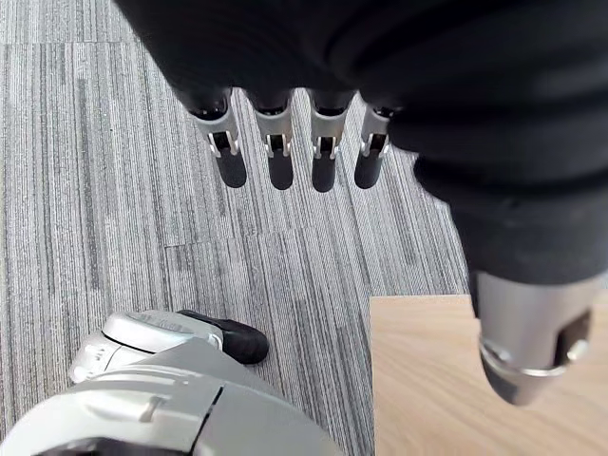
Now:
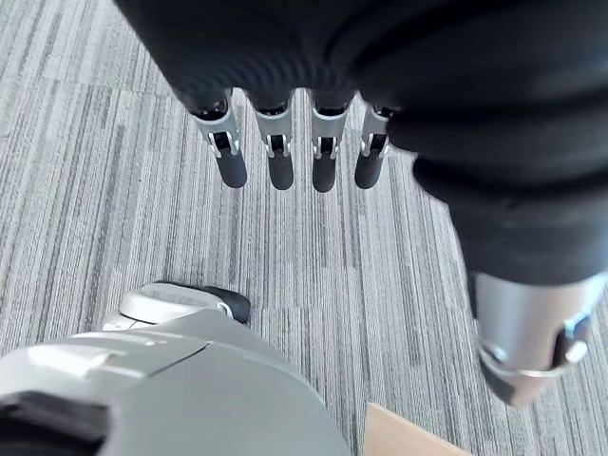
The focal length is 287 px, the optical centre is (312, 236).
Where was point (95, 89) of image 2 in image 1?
[47, 47]
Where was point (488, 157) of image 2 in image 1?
on the gripper
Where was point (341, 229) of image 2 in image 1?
hidden
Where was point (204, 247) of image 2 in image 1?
[190, 187]
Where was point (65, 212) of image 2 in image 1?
[46, 171]
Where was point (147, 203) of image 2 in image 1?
[124, 152]
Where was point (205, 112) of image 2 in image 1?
on the gripper
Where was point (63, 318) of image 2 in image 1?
[70, 269]
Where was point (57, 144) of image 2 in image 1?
[22, 108]
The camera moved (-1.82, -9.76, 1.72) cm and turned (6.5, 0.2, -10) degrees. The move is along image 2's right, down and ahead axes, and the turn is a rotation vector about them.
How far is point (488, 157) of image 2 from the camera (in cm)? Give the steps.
In image 1: it moves with the camera, so can't triangulate
Estimated depth ≈ 4.4 cm
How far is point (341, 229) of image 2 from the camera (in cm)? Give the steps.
In image 1: hidden, so can't triangulate
Estimated depth ≈ 68.4 cm
